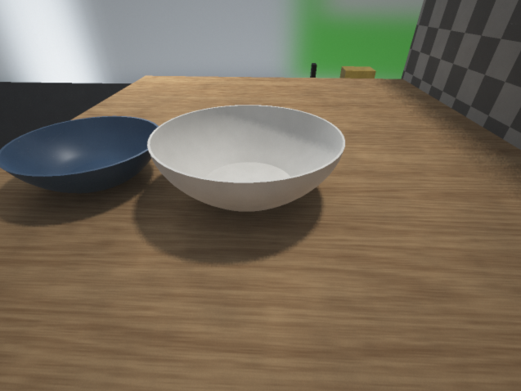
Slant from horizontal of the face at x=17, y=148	64°
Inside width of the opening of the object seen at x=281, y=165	203 millimeters
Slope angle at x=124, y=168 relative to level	61°
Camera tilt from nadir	56°
